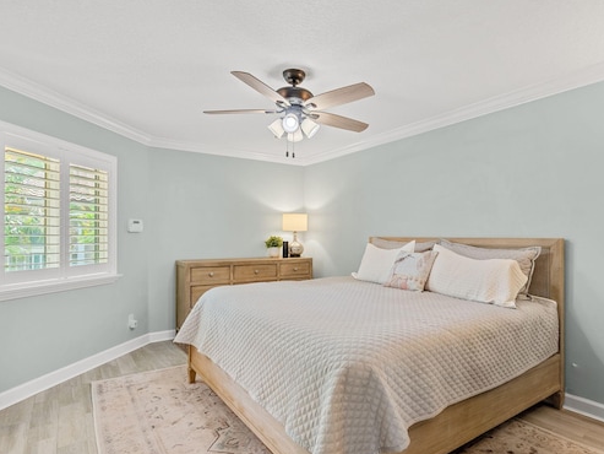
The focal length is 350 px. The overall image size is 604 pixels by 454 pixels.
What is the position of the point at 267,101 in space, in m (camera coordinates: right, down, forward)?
(-0.27, -1.03, 2.97)

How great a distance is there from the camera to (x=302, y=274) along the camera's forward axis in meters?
4.94

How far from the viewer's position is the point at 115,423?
2.35 m

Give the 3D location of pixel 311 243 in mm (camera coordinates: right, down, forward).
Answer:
(159, 251, 5284)

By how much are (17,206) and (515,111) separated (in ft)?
12.8

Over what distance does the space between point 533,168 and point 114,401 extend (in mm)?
3630

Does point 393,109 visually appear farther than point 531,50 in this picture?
Yes

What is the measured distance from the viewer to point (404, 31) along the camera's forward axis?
1.95 m

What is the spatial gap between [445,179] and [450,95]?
824 millimetres

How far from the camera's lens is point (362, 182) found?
4.36m

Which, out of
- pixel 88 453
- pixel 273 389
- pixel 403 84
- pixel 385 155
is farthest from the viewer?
pixel 385 155

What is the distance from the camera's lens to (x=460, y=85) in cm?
263

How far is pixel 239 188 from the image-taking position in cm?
490

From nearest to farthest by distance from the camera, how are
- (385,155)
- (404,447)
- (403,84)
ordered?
1. (404,447)
2. (403,84)
3. (385,155)

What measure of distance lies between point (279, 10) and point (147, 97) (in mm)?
1681

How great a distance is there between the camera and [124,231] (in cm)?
389

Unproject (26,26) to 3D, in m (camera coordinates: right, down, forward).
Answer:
(-1.48, -1.08, 2.04)

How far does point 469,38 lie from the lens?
2013 millimetres

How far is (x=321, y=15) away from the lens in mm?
1827

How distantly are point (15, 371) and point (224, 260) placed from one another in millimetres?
2146

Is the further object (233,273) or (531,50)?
(233,273)

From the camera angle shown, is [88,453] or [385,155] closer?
[88,453]

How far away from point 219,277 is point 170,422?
206 centimetres
